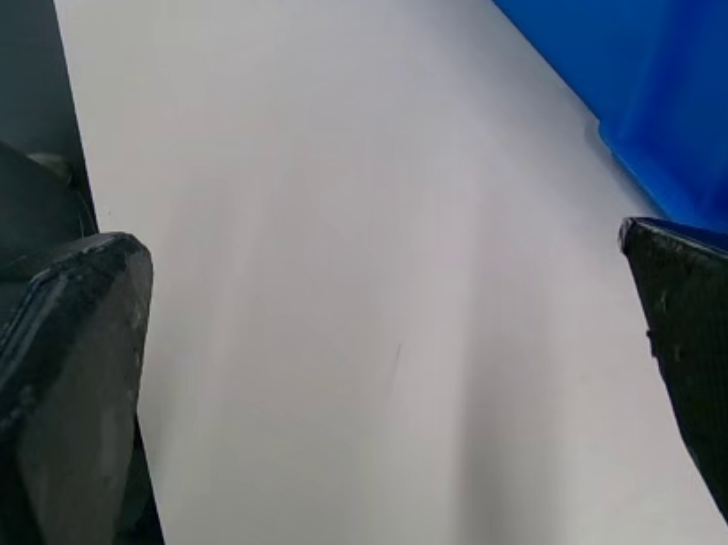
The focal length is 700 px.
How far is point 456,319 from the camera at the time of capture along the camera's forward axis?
196mm

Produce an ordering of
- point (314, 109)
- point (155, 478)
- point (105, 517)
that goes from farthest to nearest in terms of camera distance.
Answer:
point (314, 109) → point (155, 478) → point (105, 517)

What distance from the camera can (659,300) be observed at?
0.09 meters

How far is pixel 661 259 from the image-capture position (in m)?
0.09

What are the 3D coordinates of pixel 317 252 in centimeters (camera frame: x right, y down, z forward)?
(-1.4, -0.7, 21.2)

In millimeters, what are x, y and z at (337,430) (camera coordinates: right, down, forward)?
(-7, 40, 182)

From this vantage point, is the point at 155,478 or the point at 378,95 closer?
the point at 155,478

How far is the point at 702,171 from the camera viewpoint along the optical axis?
0.20 metres

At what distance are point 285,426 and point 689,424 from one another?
0.12 m

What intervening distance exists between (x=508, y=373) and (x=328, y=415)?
4.8 cm

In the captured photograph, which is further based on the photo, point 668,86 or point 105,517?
point 668,86

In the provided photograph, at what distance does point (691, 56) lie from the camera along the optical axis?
0.600 ft

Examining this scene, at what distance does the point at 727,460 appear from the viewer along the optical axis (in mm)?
78

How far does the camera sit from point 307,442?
0.18 metres

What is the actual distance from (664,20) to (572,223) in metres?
0.06

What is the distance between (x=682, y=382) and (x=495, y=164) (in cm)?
14.8

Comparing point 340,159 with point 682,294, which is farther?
point 340,159

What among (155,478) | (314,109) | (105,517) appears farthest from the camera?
(314,109)

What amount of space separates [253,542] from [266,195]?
106 millimetres

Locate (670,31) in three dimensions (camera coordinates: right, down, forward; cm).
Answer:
(8.2, -6.5, 18.3)

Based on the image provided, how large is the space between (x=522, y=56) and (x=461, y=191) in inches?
2.76

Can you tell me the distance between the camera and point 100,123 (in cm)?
24.4

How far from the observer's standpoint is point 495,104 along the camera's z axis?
241 millimetres
